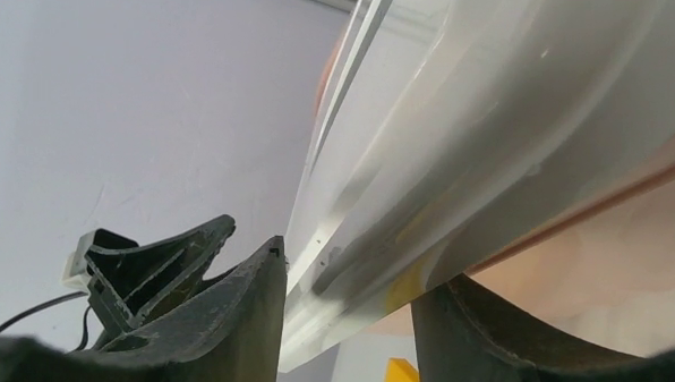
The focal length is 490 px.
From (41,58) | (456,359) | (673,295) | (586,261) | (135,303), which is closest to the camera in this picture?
(456,359)

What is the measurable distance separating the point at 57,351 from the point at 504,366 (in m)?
0.048

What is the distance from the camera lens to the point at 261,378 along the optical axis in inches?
4.14

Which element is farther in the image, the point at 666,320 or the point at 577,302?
the point at 577,302

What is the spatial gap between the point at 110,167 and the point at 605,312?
55.5 centimetres

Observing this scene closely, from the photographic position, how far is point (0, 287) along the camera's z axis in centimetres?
58.6

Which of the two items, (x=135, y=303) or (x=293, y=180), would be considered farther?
(x=293, y=180)

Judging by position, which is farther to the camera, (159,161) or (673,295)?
(159,161)

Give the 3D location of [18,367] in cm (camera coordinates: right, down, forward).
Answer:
(-2.2, 1.2, 3.5)

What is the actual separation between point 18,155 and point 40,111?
0.057 metres

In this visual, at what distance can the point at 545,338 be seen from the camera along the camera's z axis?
0.246ft

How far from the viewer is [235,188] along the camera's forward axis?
2.099 feet

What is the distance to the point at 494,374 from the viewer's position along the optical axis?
0.063m

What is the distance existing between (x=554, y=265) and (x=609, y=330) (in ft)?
0.175

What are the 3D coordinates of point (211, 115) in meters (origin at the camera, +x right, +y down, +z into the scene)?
(-0.160, -0.096, 0.626)

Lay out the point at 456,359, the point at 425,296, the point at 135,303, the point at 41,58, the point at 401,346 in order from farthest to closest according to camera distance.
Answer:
the point at 41,58
the point at 401,346
the point at 135,303
the point at 425,296
the point at 456,359

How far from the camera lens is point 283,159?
25.67 inches

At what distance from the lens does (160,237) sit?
62.2 centimetres

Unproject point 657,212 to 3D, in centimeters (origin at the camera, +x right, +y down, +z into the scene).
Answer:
(15.5, 1.0, 23.0)

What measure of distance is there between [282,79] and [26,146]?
0.313 metres

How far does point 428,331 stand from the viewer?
0.113 meters

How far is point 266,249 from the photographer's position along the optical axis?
13.2 centimetres

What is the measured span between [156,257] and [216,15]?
1.325 feet
